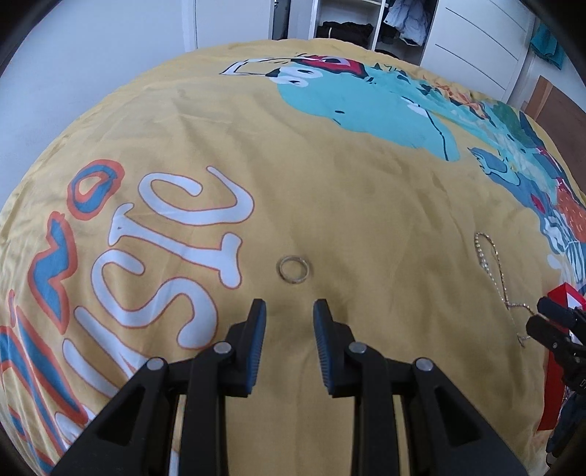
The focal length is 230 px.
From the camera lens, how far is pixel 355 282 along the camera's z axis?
5.79 inches

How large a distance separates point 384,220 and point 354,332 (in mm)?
96

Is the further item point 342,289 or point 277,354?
point 342,289

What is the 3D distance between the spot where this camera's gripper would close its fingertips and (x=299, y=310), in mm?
8

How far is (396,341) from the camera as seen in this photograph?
0.127 m

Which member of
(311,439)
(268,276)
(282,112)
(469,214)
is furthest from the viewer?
(282,112)

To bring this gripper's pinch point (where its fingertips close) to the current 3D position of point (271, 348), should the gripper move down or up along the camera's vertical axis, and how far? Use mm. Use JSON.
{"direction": "down", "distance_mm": 24}

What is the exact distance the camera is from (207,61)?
16.55 inches

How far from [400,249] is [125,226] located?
8.62 inches

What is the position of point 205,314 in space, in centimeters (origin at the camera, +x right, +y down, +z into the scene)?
(-5.0, 4.0, 12.4)

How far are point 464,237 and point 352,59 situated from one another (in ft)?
2.076

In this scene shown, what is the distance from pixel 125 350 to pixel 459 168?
15.83 inches

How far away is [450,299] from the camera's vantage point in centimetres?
14.4

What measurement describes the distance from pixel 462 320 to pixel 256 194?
19.9cm

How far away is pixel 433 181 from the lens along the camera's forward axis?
0.682 ft

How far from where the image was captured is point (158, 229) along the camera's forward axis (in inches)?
5.83

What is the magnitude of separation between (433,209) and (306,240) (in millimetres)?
134

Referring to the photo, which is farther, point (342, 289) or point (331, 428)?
point (342, 289)

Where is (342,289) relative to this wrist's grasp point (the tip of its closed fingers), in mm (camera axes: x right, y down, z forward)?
(35, -7, 13)

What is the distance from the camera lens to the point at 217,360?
70 millimetres

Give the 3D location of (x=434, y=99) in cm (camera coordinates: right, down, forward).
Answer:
(38.3, -39.2, 40.5)

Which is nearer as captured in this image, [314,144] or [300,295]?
[300,295]

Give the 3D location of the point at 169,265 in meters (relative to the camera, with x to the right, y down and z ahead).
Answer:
(-0.081, 0.013, 0.135)

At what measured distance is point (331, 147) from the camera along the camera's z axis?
8.52 inches

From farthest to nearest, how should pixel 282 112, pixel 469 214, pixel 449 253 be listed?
pixel 282 112, pixel 469 214, pixel 449 253

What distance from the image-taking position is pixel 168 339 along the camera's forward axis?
4.37 inches

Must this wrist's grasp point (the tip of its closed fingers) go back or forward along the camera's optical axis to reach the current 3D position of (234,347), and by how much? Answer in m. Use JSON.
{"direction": "back", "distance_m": 0.051}
